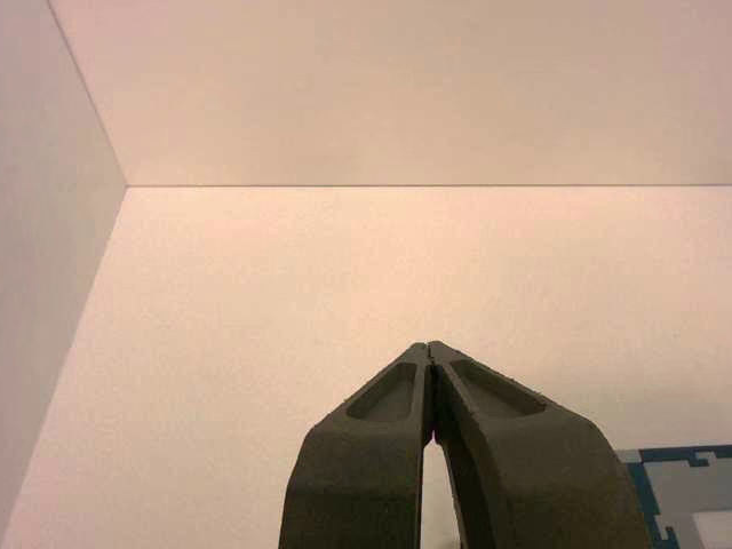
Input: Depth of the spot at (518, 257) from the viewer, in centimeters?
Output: 58.8 cm.
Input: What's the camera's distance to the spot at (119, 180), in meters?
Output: 0.622 m.
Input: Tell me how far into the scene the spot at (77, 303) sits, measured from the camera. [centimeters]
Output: 52.2 cm.
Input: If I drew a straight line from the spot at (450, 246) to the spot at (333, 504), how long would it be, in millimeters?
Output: 541 mm.
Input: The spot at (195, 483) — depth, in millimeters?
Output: 433 mm.
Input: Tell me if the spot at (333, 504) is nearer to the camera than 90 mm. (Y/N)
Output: Y.
